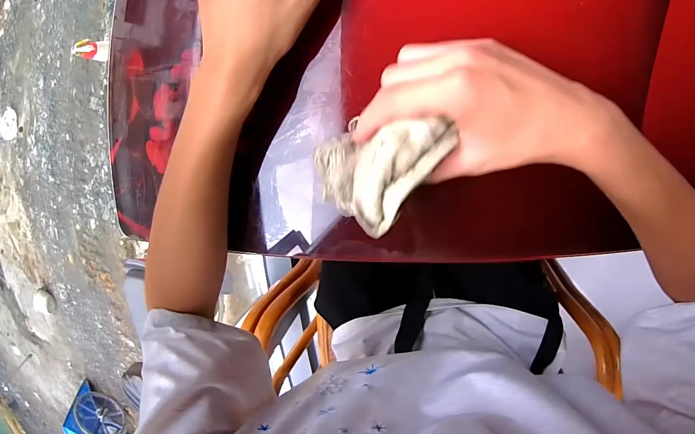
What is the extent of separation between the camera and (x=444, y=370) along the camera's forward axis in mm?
344

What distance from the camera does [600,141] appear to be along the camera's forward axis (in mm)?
184

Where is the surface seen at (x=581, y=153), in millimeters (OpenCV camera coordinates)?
(142, -37, 190)

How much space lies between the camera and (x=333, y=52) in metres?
0.27

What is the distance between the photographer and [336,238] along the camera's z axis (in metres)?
0.54

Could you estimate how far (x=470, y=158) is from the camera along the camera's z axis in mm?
218

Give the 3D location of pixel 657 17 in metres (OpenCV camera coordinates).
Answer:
(0.258, -0.168, 0.194)

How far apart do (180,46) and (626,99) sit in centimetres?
40.3

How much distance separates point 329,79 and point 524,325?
417mm

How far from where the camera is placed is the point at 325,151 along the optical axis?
0.25 meters

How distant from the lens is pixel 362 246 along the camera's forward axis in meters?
0.54

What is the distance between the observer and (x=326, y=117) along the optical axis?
0.28 m

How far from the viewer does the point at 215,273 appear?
1.062 ft

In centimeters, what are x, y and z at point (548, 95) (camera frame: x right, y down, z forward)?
(11.6, -7.0, 18.2)

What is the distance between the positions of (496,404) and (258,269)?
0.79 m
